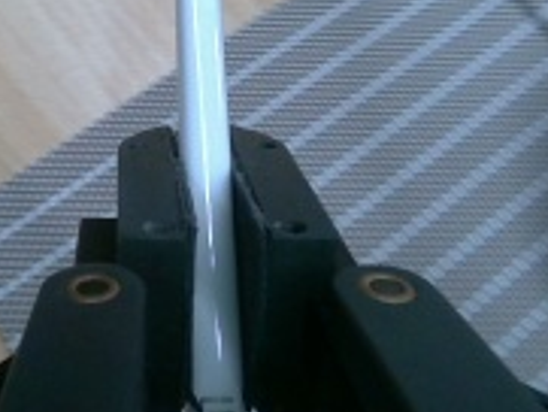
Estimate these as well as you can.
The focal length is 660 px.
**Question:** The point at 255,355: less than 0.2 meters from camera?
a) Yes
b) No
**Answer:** a

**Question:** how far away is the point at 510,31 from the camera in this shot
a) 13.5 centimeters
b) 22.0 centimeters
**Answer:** b

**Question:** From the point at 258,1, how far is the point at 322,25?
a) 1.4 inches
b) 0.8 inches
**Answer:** b

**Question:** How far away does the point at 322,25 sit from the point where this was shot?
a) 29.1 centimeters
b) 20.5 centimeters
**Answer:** b

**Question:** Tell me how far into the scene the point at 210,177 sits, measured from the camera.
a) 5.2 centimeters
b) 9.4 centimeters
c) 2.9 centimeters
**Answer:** b

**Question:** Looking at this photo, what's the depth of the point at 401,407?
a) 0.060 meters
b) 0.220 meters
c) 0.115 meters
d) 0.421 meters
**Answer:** a

